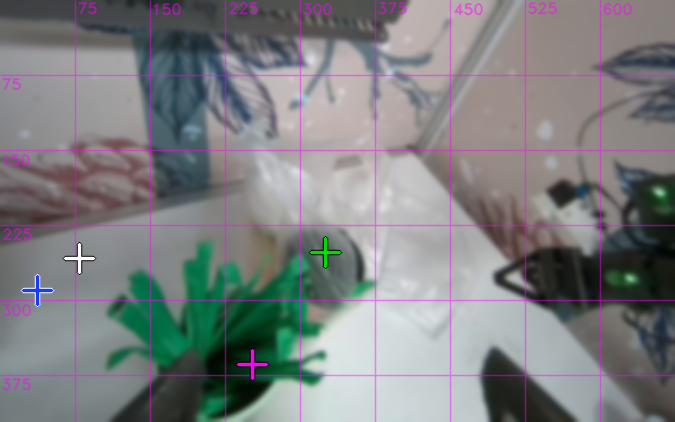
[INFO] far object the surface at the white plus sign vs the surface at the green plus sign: surface at the white plus sign
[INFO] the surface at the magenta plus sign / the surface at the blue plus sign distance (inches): 12
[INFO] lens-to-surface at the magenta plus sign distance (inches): 11
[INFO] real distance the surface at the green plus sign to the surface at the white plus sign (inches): 15
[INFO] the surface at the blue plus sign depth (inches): 15
